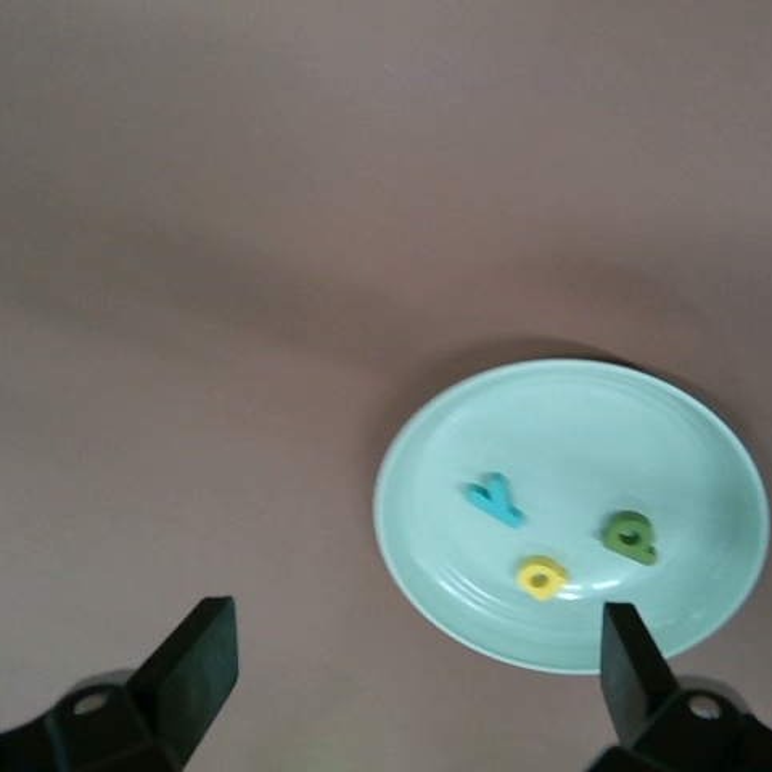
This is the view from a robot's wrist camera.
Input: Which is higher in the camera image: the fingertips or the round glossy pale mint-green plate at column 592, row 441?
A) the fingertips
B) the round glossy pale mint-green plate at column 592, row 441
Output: B)
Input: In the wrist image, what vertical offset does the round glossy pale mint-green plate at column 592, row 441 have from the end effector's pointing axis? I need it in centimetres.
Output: up 1.5 centimeters
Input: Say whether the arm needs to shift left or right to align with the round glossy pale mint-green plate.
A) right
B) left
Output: A)
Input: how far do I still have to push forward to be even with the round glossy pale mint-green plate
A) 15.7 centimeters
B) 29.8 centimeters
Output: A)
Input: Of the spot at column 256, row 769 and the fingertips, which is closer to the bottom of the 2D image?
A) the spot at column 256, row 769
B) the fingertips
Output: A)
